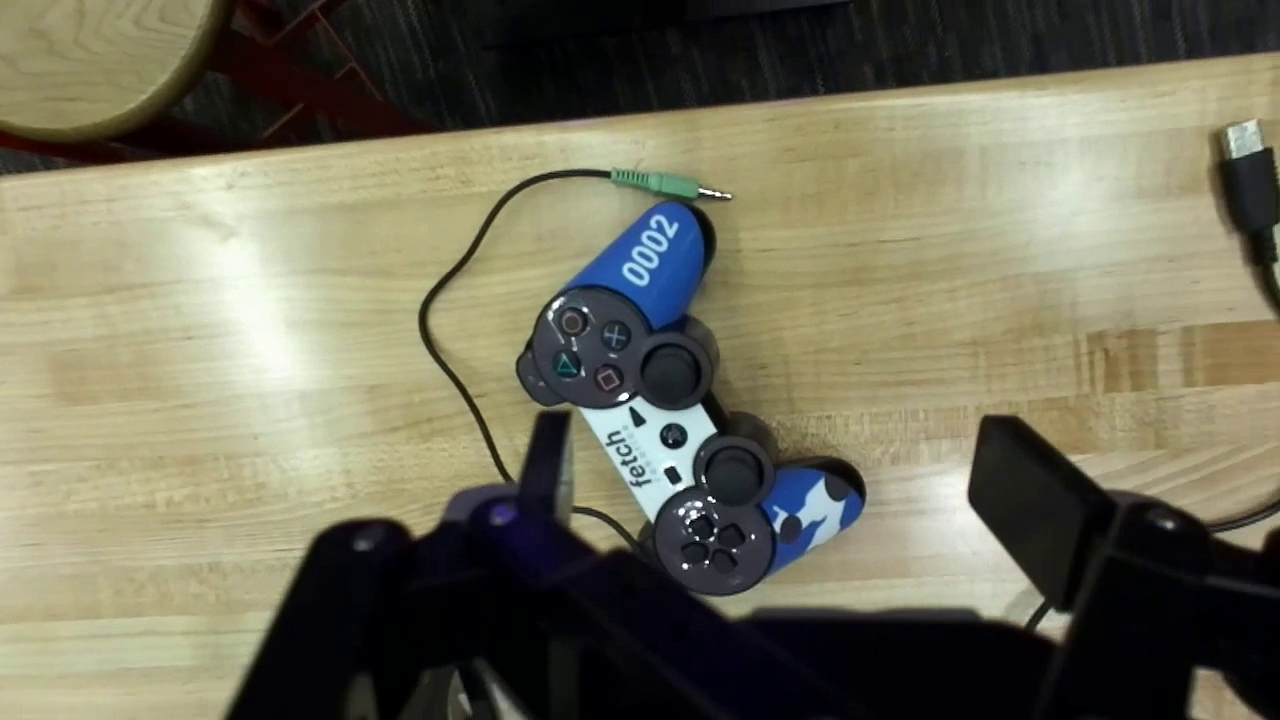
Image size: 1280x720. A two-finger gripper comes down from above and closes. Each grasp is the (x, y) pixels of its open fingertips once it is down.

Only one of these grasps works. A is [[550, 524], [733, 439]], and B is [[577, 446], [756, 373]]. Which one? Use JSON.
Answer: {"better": "B", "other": "finger_hits_object"}

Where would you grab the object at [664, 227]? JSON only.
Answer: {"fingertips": [[596, 465], [754, 373]]}

